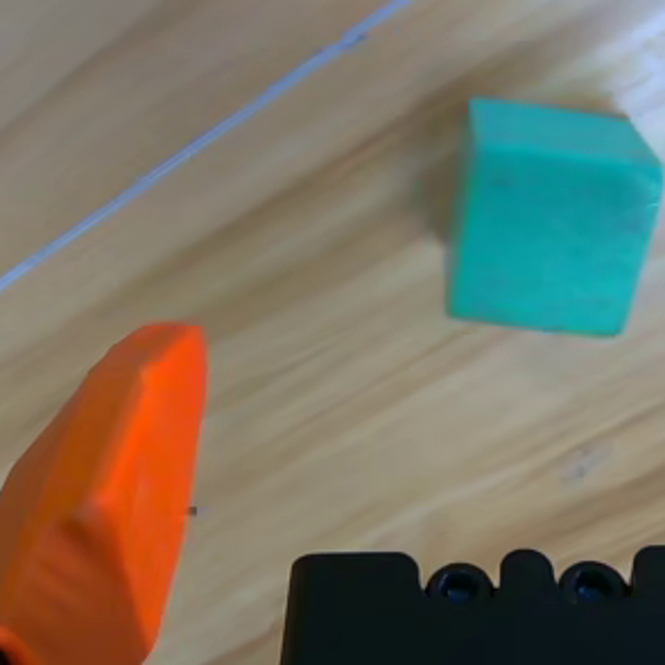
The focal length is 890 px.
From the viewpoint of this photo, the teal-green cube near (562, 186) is 18 centimeters away.
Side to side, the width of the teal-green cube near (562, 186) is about 4 centimeters.
